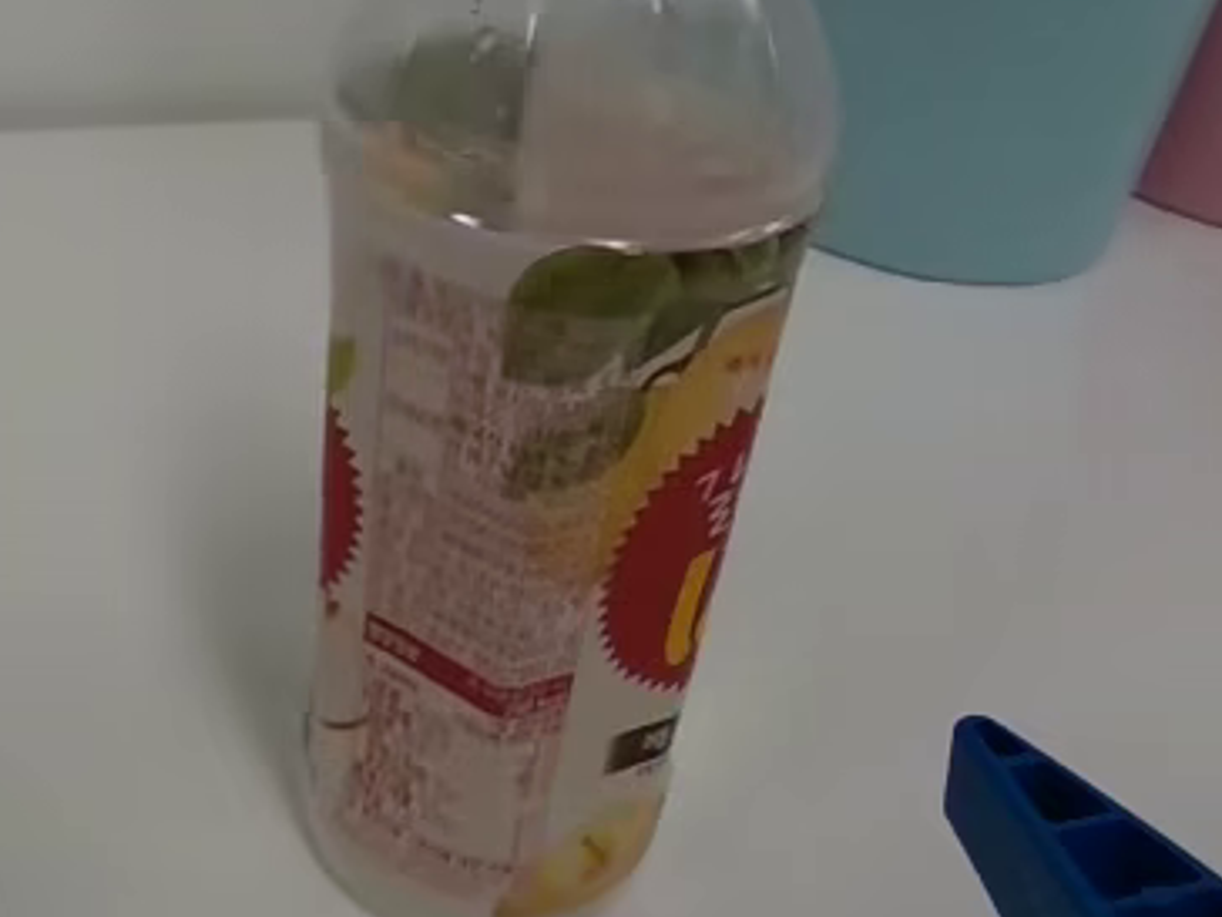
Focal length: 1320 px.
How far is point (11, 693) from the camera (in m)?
0.27
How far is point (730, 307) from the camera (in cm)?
16.6
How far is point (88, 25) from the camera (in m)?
0.49
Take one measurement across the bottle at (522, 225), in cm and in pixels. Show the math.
Real span ~ 6.1 cm
Edge pixels: (331, 183), (790, 285)
Span in the image = sqrt((790 - 331)**2 + (285 - 183)**2) = 470 px
